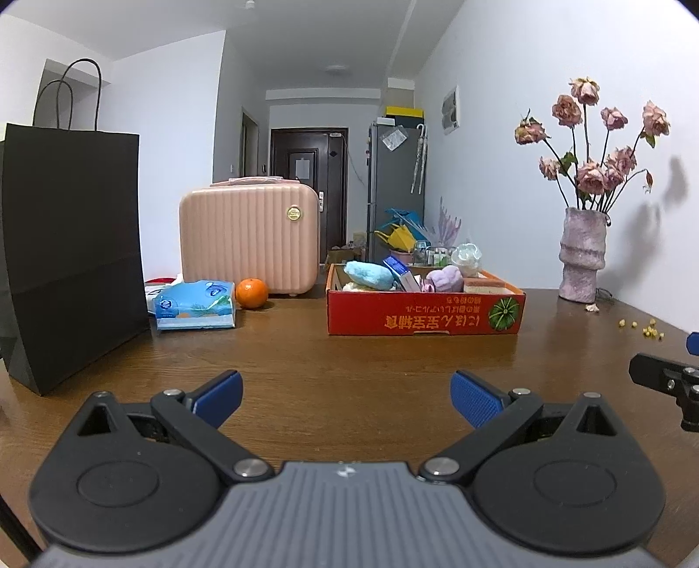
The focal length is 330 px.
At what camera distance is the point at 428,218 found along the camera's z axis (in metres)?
3.001

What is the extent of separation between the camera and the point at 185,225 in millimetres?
624

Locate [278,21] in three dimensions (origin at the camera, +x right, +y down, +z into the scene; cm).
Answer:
(-62.7, -245.2, 214.8)

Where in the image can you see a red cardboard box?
(426,314)

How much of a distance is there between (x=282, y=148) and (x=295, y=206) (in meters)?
4.535

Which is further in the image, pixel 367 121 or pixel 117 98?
pixel 367 121

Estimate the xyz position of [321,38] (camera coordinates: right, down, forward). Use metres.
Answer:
(-0.266, -2.546, 2.542)

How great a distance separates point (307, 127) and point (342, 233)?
1.743 meters

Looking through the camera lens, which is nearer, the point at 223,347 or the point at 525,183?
the point at 223,347

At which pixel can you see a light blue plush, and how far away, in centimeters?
[367, 275], 52.1 centimeters

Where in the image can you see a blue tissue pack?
[194, 304]

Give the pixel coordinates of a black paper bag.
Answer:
(65, 244)

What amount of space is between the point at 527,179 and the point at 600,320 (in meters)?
0.968

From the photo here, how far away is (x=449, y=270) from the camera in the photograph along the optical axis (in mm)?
560

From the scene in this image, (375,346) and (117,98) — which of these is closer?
(375,346)

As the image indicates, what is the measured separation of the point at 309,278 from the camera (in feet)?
2.217

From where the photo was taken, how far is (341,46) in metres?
2.720

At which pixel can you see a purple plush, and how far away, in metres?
(445, 279), 0.554 metres

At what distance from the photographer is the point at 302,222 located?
0.642 m

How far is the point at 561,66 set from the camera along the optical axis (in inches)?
33.17

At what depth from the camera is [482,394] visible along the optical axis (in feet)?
0.360

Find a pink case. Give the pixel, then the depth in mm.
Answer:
[249, 238], 643 mm

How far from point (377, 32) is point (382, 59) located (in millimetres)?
658
